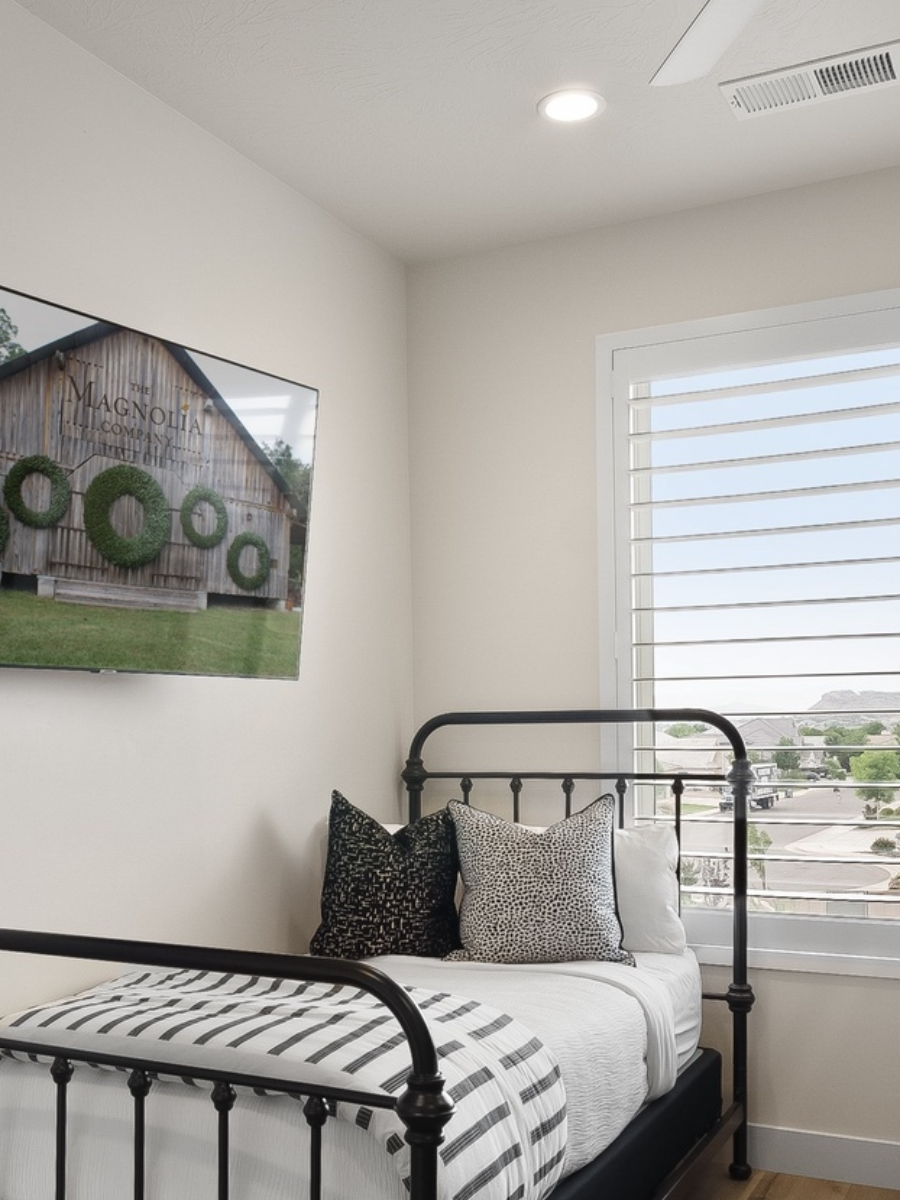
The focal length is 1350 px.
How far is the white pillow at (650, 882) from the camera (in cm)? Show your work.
Endpoints: (641, 826), (655, 953)
Real size ≈ 31.3 cm
Size in pixels = √((655 - 641)² + (953 - 826)²) = 128 px
Depth = focal length × real size / size in pixels = 1350 × 31.3 / 128 = 330.1 cm
